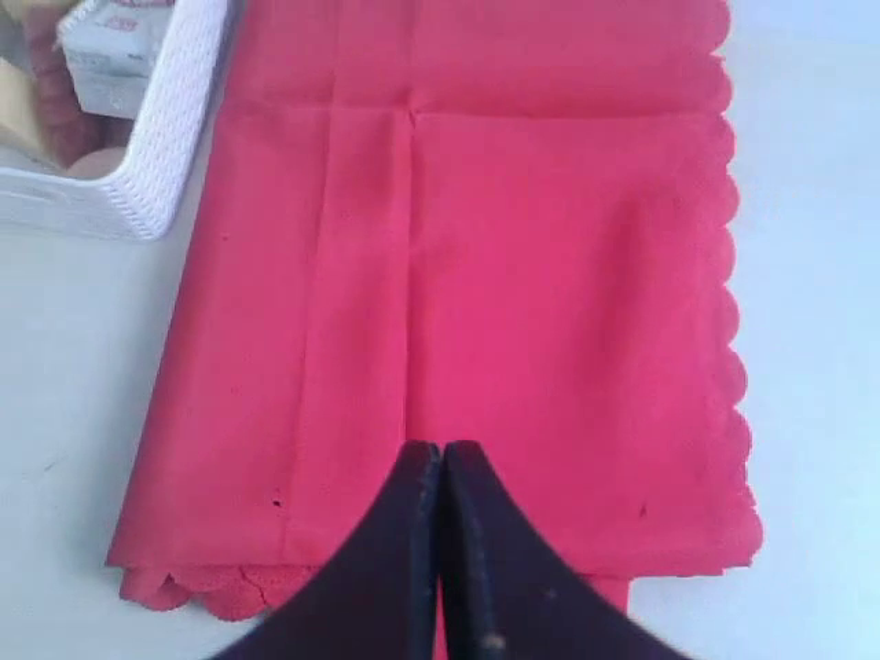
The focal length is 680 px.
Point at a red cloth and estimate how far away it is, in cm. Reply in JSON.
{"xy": [469, 205], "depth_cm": 41.5}
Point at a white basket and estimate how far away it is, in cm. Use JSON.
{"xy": [132, 202], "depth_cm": 36.0}
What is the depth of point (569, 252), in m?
0.41
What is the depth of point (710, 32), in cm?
44.4
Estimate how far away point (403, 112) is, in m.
0.43
